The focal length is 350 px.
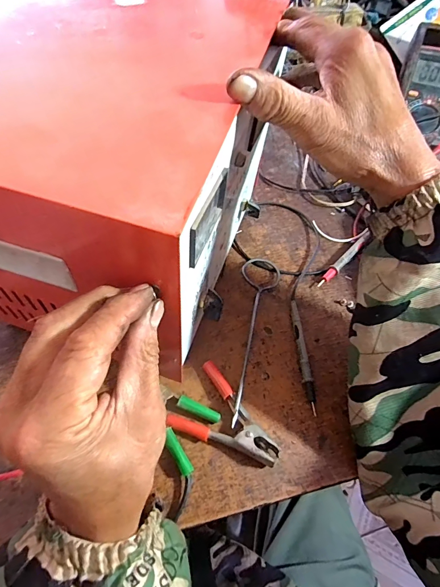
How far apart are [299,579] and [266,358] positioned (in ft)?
1.13

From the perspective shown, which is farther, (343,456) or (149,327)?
(343,456)

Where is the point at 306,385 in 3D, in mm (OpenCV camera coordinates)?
(85, 91, 343)

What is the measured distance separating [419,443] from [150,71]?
1.113ft

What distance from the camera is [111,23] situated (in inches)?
9.60

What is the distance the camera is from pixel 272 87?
0.20 m

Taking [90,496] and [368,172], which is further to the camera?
[368,172]

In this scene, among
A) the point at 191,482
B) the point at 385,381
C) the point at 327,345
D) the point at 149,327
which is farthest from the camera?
the point at 327,345

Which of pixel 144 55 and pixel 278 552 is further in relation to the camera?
pixel 278 552

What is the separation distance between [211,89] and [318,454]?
11.92 inches

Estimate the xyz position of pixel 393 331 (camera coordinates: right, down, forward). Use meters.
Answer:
(0.123, 0.027, 0.248)

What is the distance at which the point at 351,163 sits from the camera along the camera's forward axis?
0.22m

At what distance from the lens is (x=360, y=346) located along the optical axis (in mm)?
262

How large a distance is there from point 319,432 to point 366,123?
0.855 ft

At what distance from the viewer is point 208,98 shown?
0.21 meters

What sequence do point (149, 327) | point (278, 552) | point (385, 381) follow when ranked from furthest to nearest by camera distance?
point (278, 552)
point (385, 381)
point (149, 327)

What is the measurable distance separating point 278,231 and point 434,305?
0.25 meters

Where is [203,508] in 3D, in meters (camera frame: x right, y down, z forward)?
(-0.013, 0.176, 0.287)

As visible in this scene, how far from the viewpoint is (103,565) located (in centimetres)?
18.4

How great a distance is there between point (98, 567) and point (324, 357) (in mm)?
263

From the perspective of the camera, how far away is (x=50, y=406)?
14.9cm

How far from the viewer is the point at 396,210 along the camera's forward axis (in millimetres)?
226

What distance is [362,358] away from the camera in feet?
0.87
